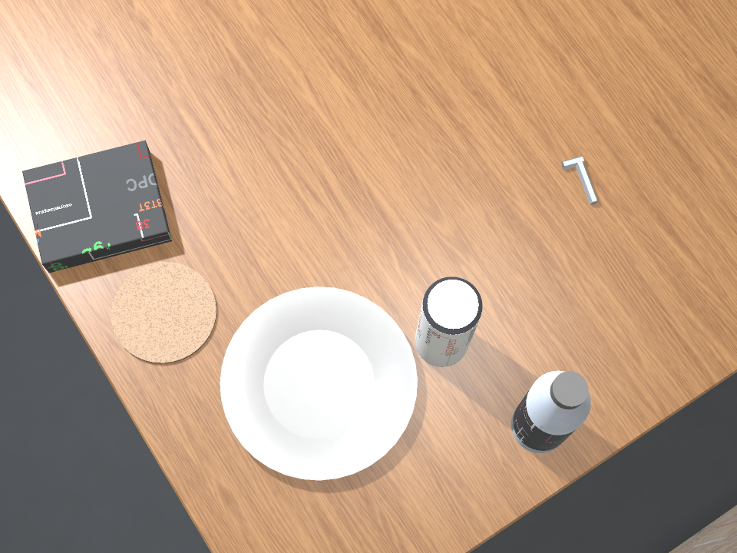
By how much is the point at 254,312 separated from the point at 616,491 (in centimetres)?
111.3

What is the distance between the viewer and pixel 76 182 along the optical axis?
3.878 ft

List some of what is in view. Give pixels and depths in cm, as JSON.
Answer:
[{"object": "bottle", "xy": [551, 411], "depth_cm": 101.0}, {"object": "coaster", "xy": [163, 312], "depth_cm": 117.1}]

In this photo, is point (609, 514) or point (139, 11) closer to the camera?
point (139, 11)

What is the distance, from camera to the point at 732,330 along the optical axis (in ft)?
3.870

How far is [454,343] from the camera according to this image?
1.071 meters

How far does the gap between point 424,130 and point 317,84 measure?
4.87 inches

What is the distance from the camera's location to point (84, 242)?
1.163m

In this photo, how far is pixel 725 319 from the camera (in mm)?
1183

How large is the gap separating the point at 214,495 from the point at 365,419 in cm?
16.0

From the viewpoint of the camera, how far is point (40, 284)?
2165 millimetres

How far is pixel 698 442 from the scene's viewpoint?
2.099 metres

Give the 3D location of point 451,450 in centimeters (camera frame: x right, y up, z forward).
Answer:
(7.9, -16.7, 113.9)

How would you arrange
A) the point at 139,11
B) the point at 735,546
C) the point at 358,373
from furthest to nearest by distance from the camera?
the point at 735,546, the point at 139,11, the point at 358,373

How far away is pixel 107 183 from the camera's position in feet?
3.879

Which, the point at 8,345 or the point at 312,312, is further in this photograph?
the point at 8,345

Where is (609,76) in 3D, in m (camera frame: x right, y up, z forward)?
(0.255, 0.212, 1.261)

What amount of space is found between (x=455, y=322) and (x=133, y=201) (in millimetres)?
358
